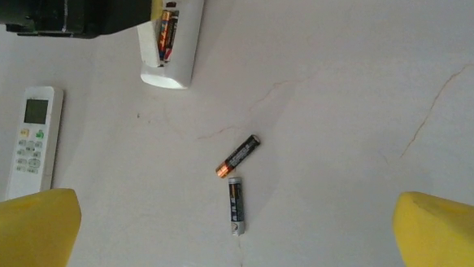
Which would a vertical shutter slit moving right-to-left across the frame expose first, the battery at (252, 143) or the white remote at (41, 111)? the battery
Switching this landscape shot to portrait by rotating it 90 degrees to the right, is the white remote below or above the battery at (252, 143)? above
